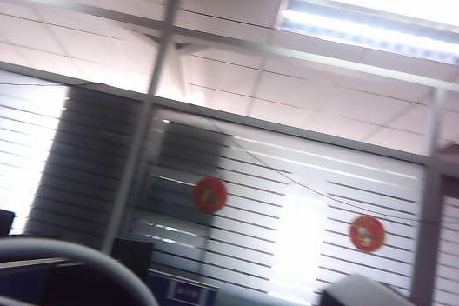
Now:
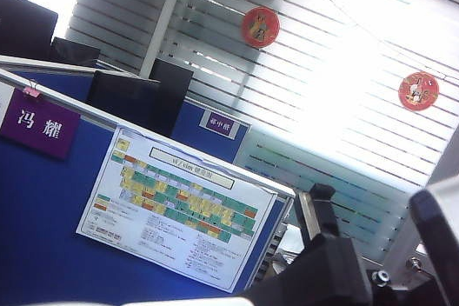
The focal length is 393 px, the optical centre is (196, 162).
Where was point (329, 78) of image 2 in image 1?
[283, 232]
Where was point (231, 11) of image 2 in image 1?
[182, 184]
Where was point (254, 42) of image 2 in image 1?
[207, 208]
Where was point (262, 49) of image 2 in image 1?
[217, 214]
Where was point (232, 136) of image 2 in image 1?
[202, 304]
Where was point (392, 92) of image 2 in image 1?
[344, 237]
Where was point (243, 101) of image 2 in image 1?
[207, 265]
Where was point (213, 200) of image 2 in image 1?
out of view
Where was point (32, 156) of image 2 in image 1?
out of view
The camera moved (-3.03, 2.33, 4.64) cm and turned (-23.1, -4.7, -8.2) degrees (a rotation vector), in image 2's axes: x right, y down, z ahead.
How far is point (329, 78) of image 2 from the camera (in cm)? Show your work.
Same point in image 1: (283, 232)
Lens distortion: small
With the camera's turn undone = (283, 232) rotated by (23.1, 4.7, 8.2) degrees = (319, 86)
Shift in x = 319 - 329 = -10 px
Pixels from centre = 319 - 196 = 123 px
Depth = (focal length * move right - pixels from centre * move ahead) / shift = (393 * (-3.03) - 123 * 4.64) / (-10) = (-1190.79 - 570.72) / (-10) = -1761.51 / (-10) = 176.2 cm
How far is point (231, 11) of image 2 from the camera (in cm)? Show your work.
Same point in image 1: (182, 184)
Lens distortion: small
With the camera's turn undone = (182, 184) rotated by (23.1, 4.7, 8.2) degrees = (224, 20)
Shift in y = 20 - 11 = 9 px, too small to triangulate
Depth: about 179.9 cm
